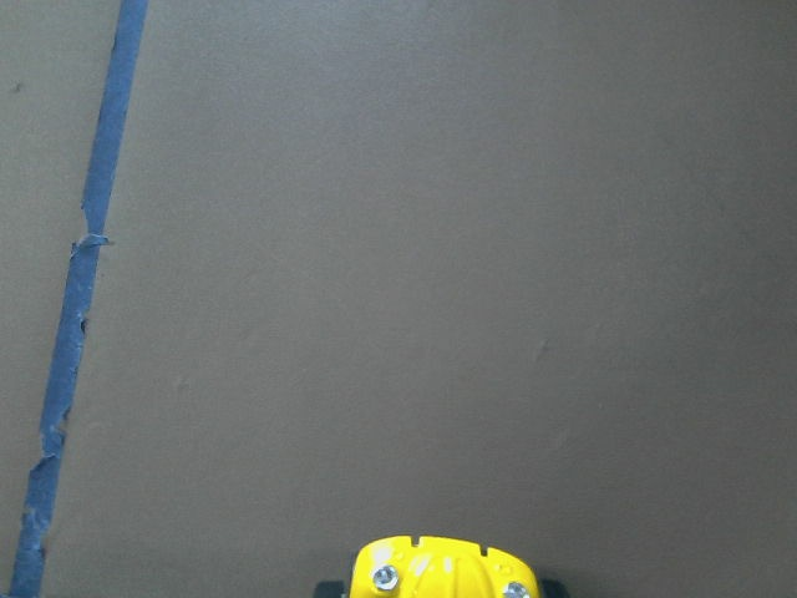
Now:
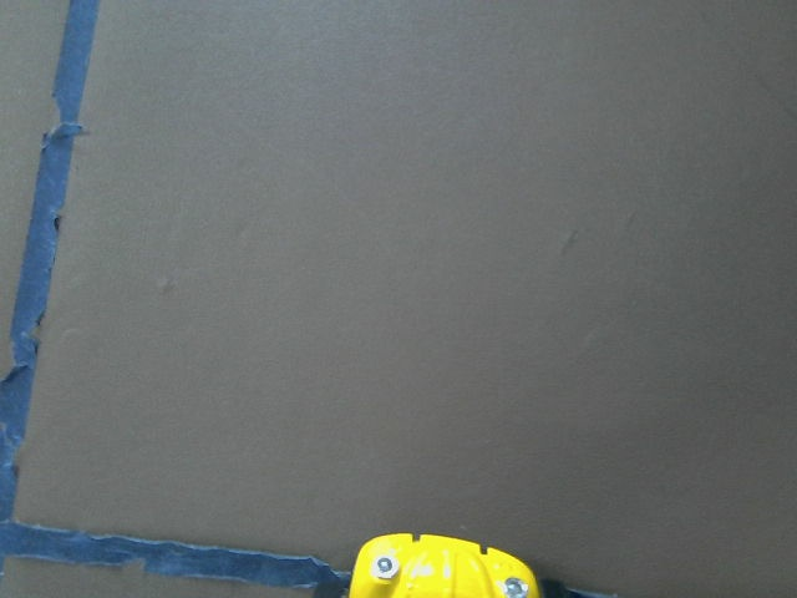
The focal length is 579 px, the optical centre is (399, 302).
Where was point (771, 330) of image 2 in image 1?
[724, 434]
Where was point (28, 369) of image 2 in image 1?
[55, 459]
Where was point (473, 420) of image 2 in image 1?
[455, 512]
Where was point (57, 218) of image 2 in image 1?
[84, 321]
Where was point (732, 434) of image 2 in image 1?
[688, 528]
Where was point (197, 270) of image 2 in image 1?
[208, 371]
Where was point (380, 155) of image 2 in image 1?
[374, 267]
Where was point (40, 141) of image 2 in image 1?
[69, 250]
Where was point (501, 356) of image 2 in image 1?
[480, 454]
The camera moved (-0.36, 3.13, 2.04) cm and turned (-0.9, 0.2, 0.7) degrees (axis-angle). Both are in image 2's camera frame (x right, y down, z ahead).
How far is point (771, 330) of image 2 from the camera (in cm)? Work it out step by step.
Match in image 1: (724, 434)
Lens distortion: small
With the camera's turn undone = (724, 434) rotated by (0.9, -0.2, -0.7) degrees = (722, 420)
Parallax in y = 420 - 330 = 90 px
Pixels from centre = 420 - 302 = 118 px
Depth = (focal length × move down - pixels from centre × move ahead) / parallax = (579 × 3.13 - 118 × 2.04) / 90 = (1812.27 - 240.72) / 90 = 1571.55 / 90 = 17.5 cm
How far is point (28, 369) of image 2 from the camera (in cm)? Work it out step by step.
Match in image 1: (55, 459)
Lens distortion: small
With the camera's turn undone = (55, 459) rotated by (0.9, -0.2, -0.7) degrees = (56, 454)
Parallax in y = 454 - 369 = 85 px
Pixels from centre = 454 - 302 = 152 px
Depth = (focal length × move down - pixels from centre × move ahead) / parallax = (579 × 3.13 - 152 × 2.04) / 85 = (1812.27 - 310.08) / 85 = 1502.19 / 85 = 17.7 cm
